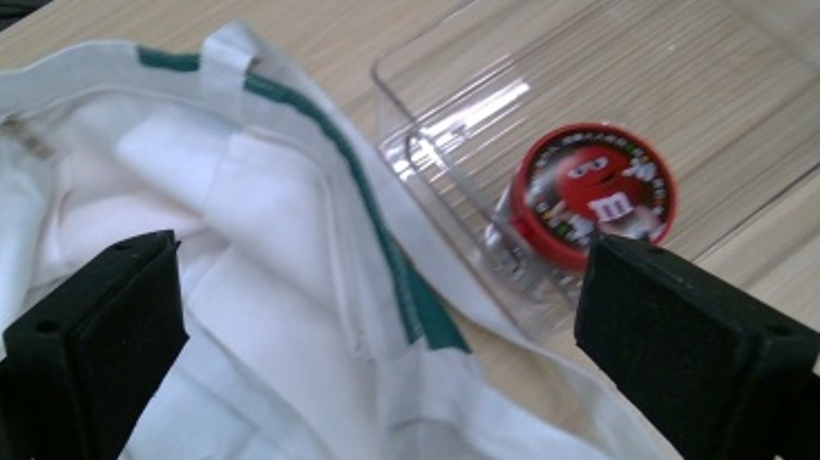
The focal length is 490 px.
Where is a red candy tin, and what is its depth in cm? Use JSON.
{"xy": [595, 190], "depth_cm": 20.0}
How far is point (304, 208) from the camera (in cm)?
24.3
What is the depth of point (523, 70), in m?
0.314
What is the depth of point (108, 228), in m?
0.269
